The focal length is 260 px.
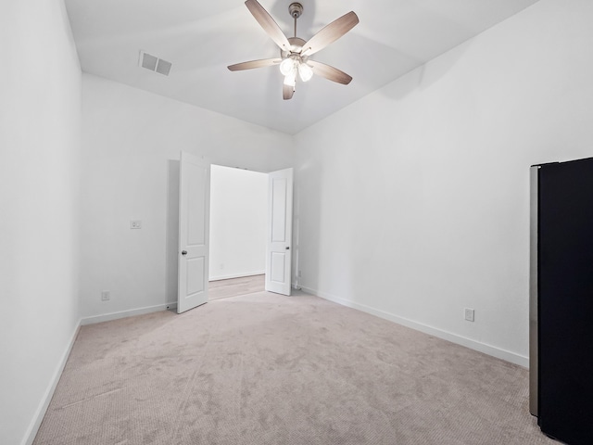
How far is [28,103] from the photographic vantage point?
141 centimetres

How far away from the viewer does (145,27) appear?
2482 millimetres

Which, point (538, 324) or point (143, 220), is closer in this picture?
point (538, 324)

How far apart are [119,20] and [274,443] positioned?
11.8 feet

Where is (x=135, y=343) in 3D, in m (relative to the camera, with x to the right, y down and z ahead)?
(-1.66, 1.25, 2.67)

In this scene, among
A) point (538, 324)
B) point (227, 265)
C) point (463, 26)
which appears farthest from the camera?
point (227, 265)

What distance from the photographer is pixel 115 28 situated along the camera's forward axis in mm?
2500

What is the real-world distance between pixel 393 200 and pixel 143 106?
12.0ft

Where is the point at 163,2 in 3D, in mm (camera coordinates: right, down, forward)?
(-1138, -1883, 2209)

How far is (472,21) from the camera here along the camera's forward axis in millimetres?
2410

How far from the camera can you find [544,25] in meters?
2.19

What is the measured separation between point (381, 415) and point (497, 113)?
278 centimetres

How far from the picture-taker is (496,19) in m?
2.40

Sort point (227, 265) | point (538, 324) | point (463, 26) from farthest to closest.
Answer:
point (227, 265) > point (463, 26) > point (538, 324)

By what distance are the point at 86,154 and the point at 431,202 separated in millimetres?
4218

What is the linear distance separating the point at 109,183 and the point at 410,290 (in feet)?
13.3

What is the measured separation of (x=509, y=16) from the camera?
236 cm

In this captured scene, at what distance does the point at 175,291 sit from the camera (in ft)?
12.6

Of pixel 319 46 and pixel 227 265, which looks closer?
pixel 319 46

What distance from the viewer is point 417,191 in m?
3.11

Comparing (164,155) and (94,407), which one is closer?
(94,407)

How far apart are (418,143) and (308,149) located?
218 cm

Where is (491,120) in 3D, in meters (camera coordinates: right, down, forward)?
(1.89, -0.99, 2.50)
